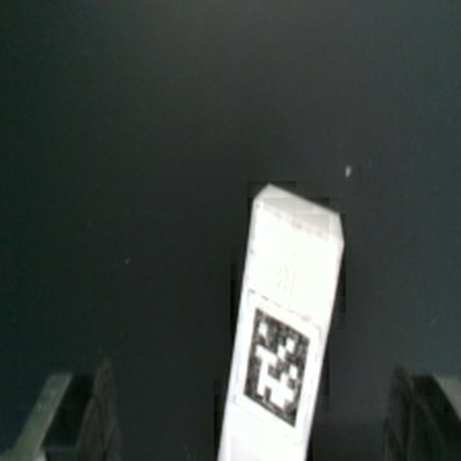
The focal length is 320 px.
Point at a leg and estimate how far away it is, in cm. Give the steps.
Location: (282, 309)
Edge pixels: (237, 321), (327, 334)
Size in the image = √((327 − 237)² + (334 − 321)²) = 91 px
Actual size ≈ 3.1 cm
Distance = focal length × actual size ÷ size in the image = 320 × 3.1 ÷ 91 = 10.9 cm
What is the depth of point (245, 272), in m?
0.116
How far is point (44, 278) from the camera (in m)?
0.179
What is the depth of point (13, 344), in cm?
19.0
